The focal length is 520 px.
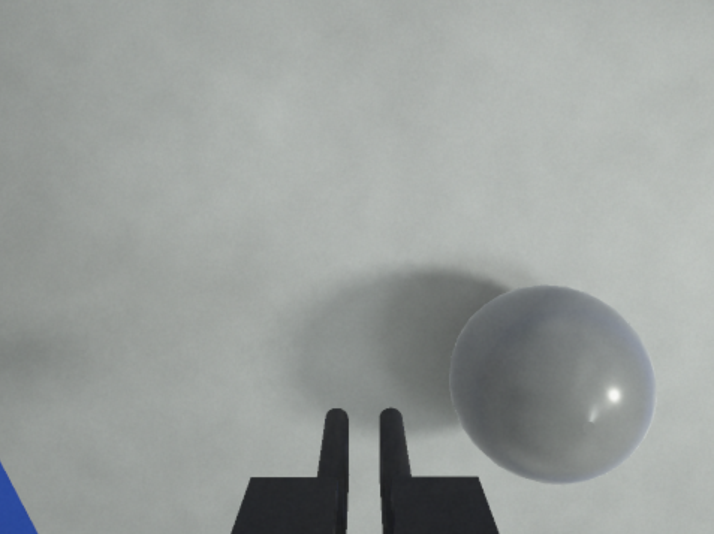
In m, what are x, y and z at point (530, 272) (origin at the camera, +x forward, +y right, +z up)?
(0.209, 0.069, -0.002)

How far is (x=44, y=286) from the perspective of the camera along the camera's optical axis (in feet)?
0.69

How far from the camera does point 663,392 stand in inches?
8.61

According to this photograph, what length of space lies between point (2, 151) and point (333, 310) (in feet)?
0.46

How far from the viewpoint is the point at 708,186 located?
0.20 meters

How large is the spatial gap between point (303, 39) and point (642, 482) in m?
0.23

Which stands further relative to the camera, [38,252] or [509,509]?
[509,509]

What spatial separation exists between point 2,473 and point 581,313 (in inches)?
9.51

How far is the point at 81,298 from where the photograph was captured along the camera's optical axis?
0.690 ft

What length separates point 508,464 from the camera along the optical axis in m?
0.17

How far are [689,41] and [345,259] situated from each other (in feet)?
0.50

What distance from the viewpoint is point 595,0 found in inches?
7.52

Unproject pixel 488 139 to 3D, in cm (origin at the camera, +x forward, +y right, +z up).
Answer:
(20.0, 5.0, 4.8)

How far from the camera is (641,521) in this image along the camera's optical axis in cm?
23.0

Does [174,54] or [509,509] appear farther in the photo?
[509,509]

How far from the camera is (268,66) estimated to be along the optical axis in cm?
19.5
